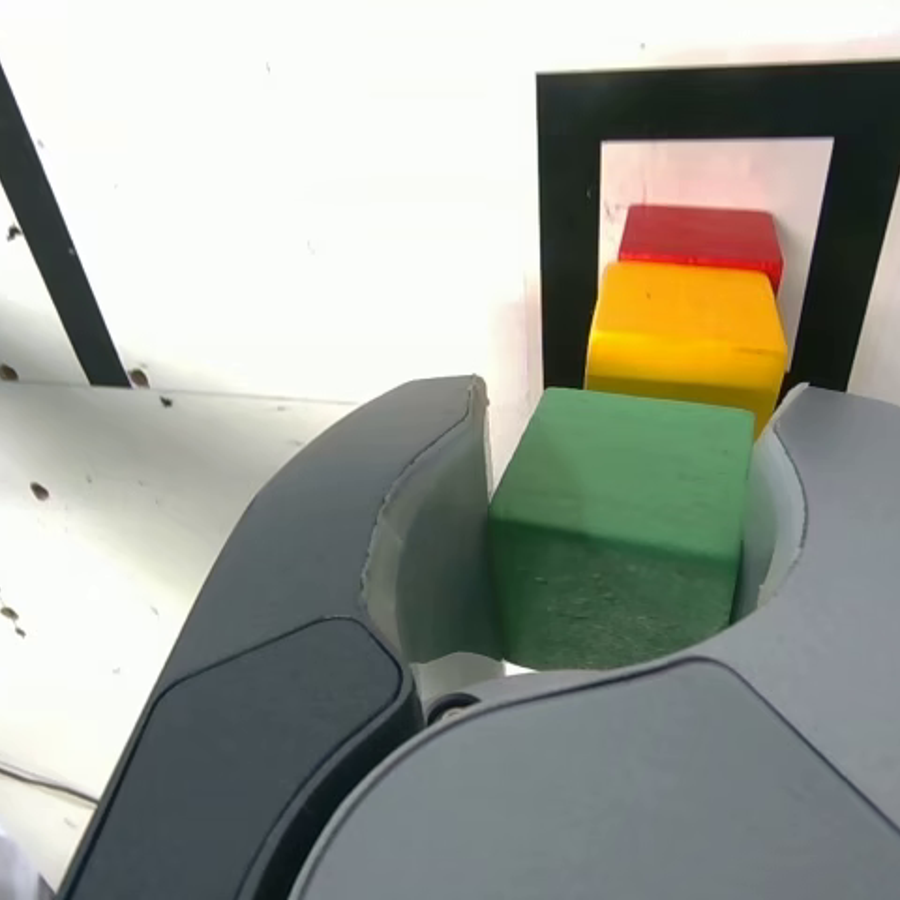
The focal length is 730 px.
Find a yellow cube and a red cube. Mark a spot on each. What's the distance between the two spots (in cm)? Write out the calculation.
Yellow cube: at (681, 332), depth ≈ 15.1 cm
Red cube: at (681, 235), depth ≈ 19.2 cm
Gap in the image plane ≈ 3.4 cm
Depth gap = 19.2 − 15.1 = 4.1 cm
Straight-line distance = √(gap in the image plane² + depth gap²) = √(3.4² + 4.1²) = 5.3 cm
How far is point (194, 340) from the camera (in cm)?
27.6
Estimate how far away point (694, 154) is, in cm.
20.1
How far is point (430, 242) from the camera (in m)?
0.23
